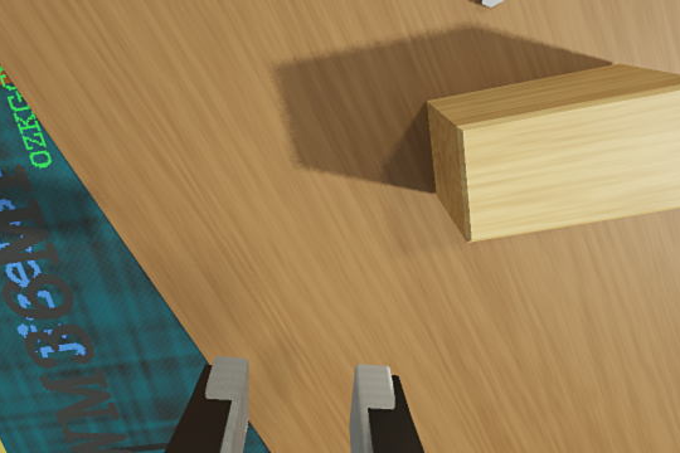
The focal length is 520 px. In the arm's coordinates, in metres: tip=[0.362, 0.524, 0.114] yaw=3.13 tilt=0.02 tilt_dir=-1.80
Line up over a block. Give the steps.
Block: at (567, 150)
Spot straight below the gripper: (306, 255)
Error right in the picture ~ 0.051 m
Error up in the picture ~ 0.043 m
Picture right, in the arm's axes = (cos(yaw), sin(yaw)) = (cos(3.13), sin(3.13)) = (-1.000, 0.012)
Picture up, in the arm's axes = (-sin(yaw), cos(yaw)) = (-0.012, -1.000)
Move = error right * picture right + error up * picture up = 0.051 * (-1.000, 0.012) + 0.043 * (-0.012, -1.000) = (-0.052, -0.042) m
New position = tip + move = (0.362, 0.524) + (-0.052, -0.042) = (0.310, 0.482) m
Length of the move = sqrt((-0.052)**2 + (-0.042)**2) = 0.067 m
Lined up before moving (within 0.02 m)? 0.067 >= 0.02, so no
